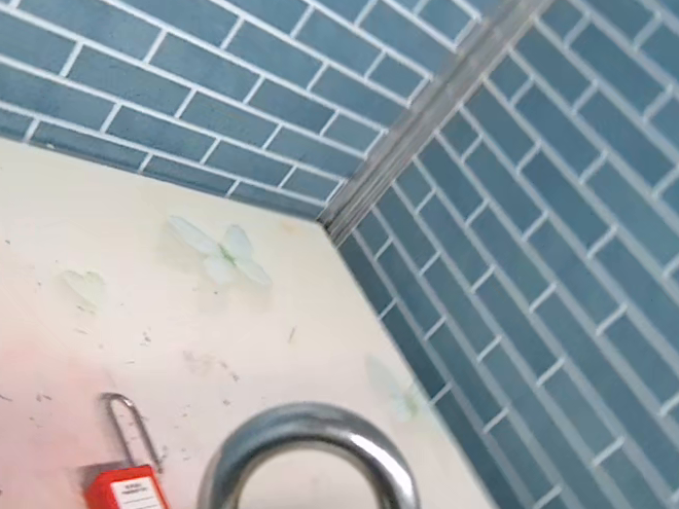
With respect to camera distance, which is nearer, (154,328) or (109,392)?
(109,392)

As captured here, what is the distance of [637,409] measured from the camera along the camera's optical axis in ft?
2.253

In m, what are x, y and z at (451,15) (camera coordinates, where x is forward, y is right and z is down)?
(0.793, 0.122, -0.248)

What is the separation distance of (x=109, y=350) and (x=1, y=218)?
0.125 metres

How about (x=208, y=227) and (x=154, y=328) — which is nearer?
(x=154, y=328)

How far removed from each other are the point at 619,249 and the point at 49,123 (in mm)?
568

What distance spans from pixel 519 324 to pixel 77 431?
505 mm

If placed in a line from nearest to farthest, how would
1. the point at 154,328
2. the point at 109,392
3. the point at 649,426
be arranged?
the point at 109,392, the point at 154,328, the point at 649,426

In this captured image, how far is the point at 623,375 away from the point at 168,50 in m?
0.530

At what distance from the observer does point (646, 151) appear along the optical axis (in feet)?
2.347

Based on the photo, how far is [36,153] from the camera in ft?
1.904

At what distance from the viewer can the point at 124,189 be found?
633 mm

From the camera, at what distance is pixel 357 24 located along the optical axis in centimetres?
72.7

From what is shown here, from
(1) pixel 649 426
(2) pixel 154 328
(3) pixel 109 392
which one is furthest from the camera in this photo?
(1) pixel 649 426

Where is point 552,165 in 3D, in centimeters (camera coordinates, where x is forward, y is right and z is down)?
(77.4, 23.1, -8.8)

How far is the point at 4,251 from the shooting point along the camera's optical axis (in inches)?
18.95

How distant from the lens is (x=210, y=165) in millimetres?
764

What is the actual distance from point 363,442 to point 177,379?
45.0cm

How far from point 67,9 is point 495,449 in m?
0.595

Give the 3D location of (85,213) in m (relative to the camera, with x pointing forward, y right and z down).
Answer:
(0.572, -0.216, -0.030)

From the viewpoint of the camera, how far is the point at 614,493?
69.1cm

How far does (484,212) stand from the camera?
2.692ft
